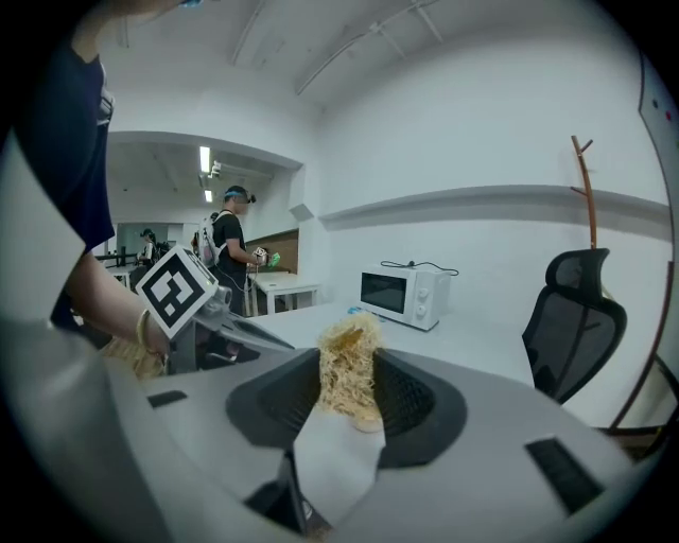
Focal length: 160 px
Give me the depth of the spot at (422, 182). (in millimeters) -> 905 mm.
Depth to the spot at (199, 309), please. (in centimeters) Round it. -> 12 cm.
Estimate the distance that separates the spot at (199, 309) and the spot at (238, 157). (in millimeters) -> 4143 mm.
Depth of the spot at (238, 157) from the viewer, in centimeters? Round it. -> 266 cm.
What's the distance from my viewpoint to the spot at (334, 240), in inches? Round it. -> 69 in.
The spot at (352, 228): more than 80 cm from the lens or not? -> Yes.
